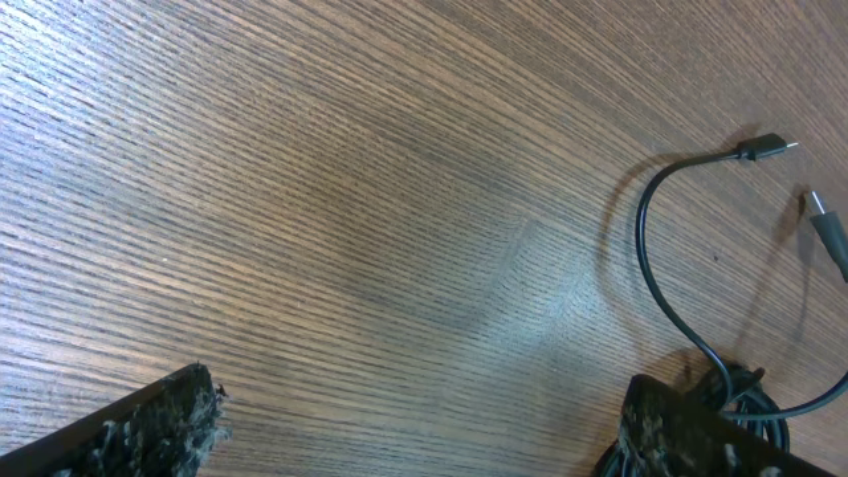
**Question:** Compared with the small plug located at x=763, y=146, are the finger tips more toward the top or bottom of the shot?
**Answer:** bottom

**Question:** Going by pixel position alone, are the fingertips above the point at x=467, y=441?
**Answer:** yes

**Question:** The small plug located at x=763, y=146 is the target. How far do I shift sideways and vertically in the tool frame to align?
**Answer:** 15.9 centimeters to the right and 2.4 centimeters up

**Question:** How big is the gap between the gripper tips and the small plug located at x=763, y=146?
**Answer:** 20.6 centimeters

